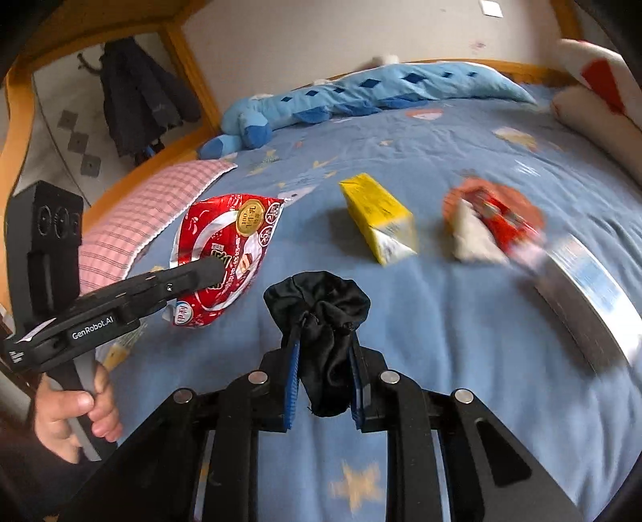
Pick the farther one: the blue bedsheet near (421, 321) or the red snack wrapper near (225, 245). Answer: The blue bedsheet.
Between the black cloth pouch near (321, 313) and the red snack wrapper near (225, 245), how far is it? Report lengths in cm. Answer: 7.4 centimeters.
Find the distance between the black cloth pouch near (321, 313) and the camera. Report lengths in cm. Answer: 12.4 centimeters.
